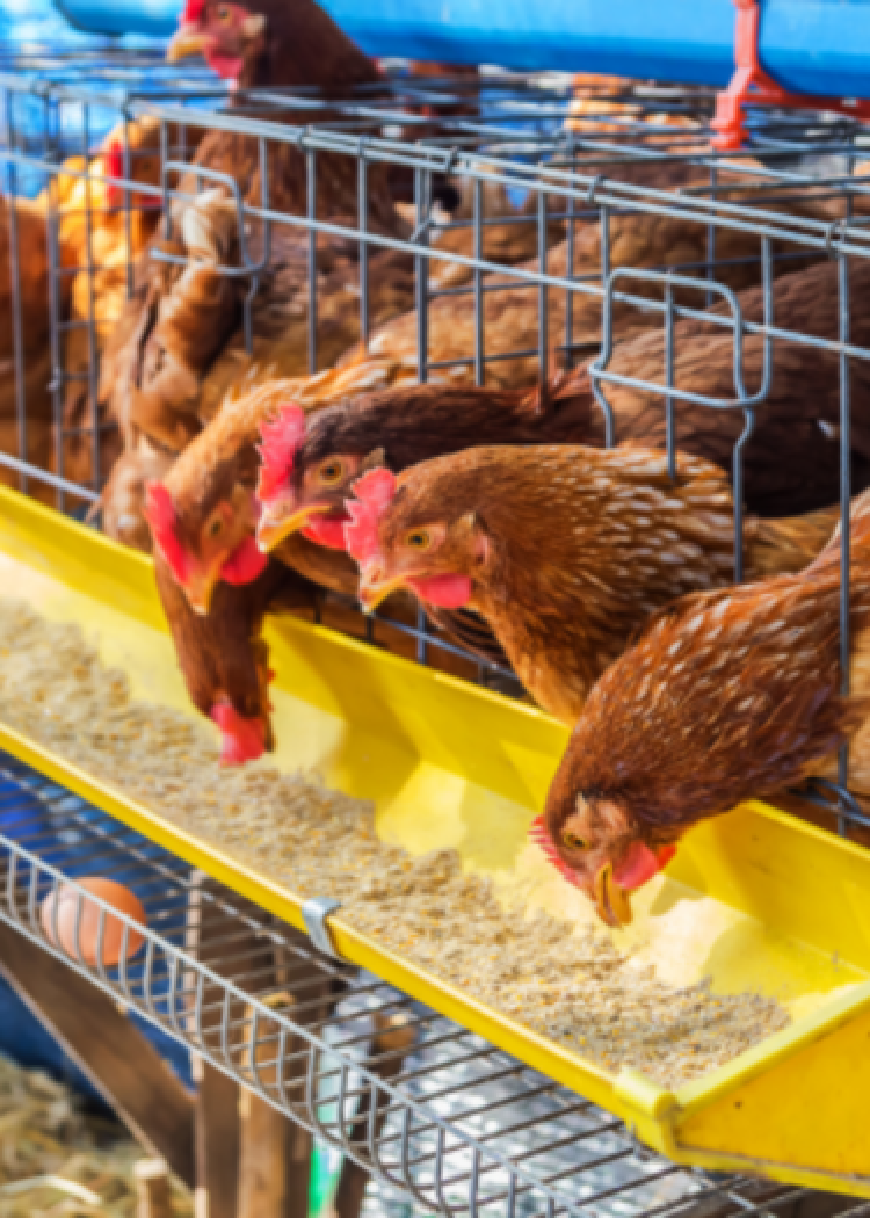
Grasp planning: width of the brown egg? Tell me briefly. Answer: 0.045 m, roughly.
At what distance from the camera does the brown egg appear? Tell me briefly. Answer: About 1.178 m.
